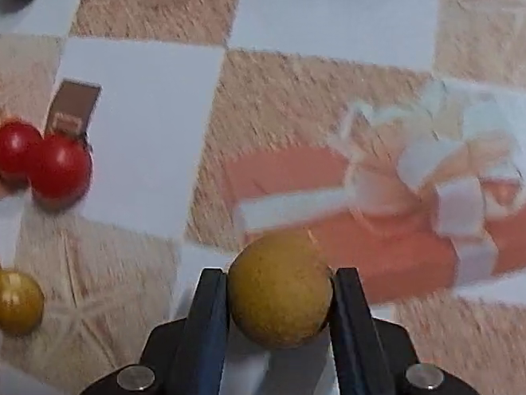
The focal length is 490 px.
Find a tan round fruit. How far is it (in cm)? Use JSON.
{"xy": [277, 281], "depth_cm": 10.4}
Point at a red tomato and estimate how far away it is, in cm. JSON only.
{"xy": [16, 140], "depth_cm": 15.1}
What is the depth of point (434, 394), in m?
0.067
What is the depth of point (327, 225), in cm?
14.2
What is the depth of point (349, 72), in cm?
14.9
